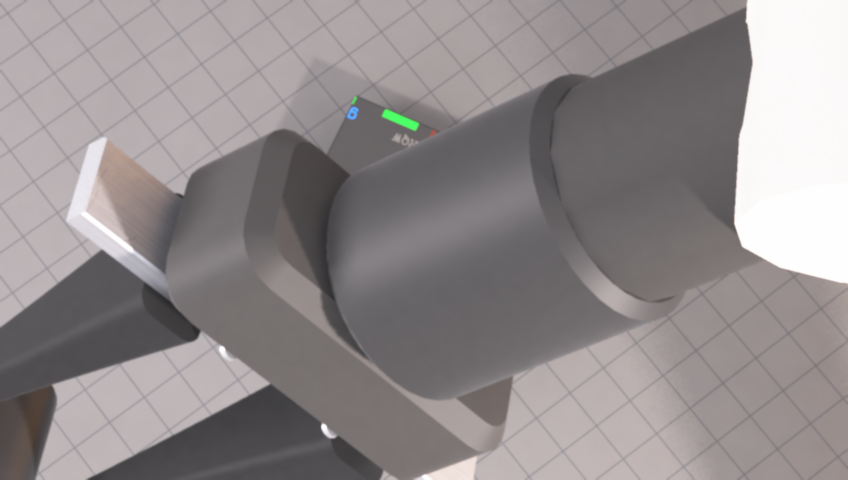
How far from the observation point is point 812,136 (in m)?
0.490

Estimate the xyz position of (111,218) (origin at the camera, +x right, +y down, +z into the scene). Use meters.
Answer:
(-0.068, -0.005, 0.581)

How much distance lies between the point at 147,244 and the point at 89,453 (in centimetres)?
48.1

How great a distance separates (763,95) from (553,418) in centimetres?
56.3

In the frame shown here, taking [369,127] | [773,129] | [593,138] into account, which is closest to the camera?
[773,129]

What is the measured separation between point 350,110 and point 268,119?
0.044m

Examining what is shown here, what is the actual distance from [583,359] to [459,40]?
0.146 metres

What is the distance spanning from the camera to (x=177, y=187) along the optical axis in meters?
1.089

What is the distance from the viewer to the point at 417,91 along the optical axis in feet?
3.614

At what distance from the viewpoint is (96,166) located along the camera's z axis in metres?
0.584

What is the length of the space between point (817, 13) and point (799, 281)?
1.922 feet

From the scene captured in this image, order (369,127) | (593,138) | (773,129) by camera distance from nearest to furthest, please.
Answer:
1. (773,129)
2. (593,138)
3. (369,127)

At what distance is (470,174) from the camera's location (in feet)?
1.814

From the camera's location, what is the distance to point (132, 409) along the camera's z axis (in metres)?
1.061

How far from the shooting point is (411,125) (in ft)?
3.505

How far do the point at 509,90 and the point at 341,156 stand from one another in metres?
0.083

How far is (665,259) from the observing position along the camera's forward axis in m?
0.537

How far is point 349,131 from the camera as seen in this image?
1.068 metres

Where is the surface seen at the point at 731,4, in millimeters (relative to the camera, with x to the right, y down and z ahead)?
(128, -98, 1113)

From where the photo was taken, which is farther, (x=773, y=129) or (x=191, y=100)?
(x=191, y=100)

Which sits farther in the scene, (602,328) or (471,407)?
(471,407)

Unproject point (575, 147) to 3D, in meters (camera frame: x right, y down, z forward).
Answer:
(0.031, -0.019, 0.539)
